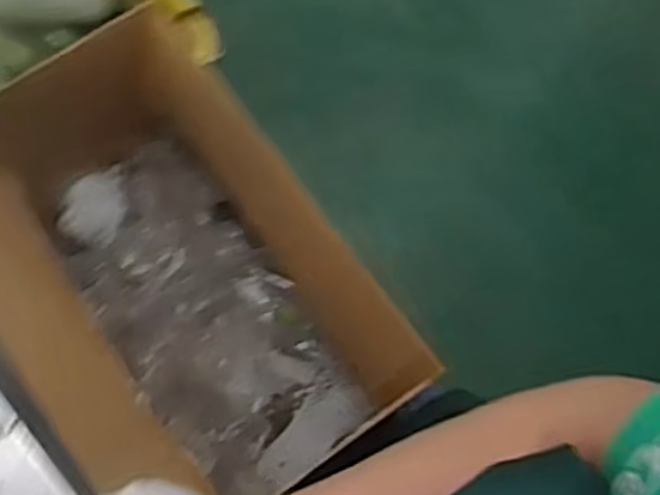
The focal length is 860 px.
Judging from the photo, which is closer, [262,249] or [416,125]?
[262,249]

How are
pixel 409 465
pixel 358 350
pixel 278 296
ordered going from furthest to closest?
pixel 278 296, pixel 358 350, pixel 409 465

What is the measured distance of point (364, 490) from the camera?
0.44 m

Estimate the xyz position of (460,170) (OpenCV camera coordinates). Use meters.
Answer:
(0.228, -0.134, 1.499)

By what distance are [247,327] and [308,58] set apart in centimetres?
58.5

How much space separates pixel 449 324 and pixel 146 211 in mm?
549

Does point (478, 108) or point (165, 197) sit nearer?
point (165, 197)

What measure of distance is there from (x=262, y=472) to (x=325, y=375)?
0.15 meters

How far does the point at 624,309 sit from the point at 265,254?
0.65 meters

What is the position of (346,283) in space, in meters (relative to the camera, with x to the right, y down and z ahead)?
(0.018, 0.038, 0.917)

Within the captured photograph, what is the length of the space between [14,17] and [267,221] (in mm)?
527

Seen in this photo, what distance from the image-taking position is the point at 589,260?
1.45 metres

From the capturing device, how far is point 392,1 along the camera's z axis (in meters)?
1.53

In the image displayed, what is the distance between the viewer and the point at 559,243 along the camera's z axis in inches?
57.94

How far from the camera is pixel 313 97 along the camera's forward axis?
1500mm

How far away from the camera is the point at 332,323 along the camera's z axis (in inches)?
38.71

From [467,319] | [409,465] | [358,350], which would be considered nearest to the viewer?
[409,465]

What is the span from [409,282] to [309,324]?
15.91 inches

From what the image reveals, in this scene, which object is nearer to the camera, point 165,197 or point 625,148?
point 165,197

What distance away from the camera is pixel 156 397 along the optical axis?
1218 mm

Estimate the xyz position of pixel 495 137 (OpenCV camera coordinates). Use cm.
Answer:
(29.1, -19.4, 151.2)

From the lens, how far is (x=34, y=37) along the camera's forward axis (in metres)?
1.28

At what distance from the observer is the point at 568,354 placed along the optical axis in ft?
4.60
